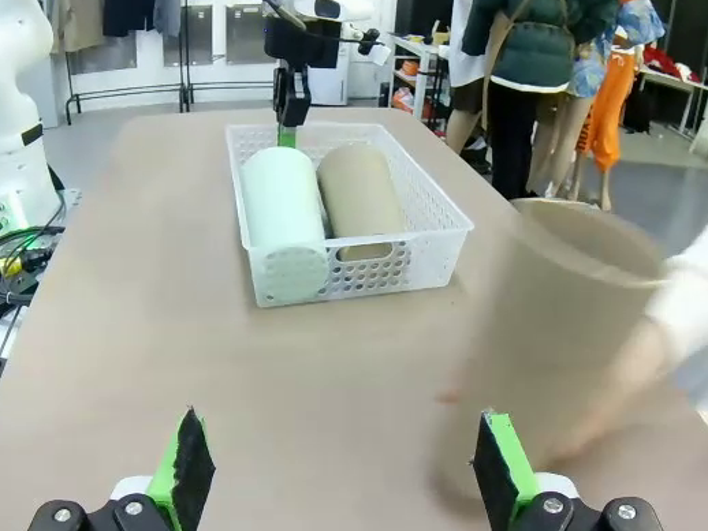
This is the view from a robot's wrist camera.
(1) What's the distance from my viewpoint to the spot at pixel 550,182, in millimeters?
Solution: Roughly 2311 mm from the viewpoint.
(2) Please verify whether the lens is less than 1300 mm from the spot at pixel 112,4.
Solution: no
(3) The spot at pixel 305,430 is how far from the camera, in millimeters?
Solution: Roughly 335 mm from the viewpoint.
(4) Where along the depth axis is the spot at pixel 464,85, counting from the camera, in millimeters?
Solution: It's roughly 2240 mm from the lens.
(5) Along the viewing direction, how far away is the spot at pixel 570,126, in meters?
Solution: About 2.126 m from the camera.
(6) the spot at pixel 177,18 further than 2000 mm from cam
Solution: yes
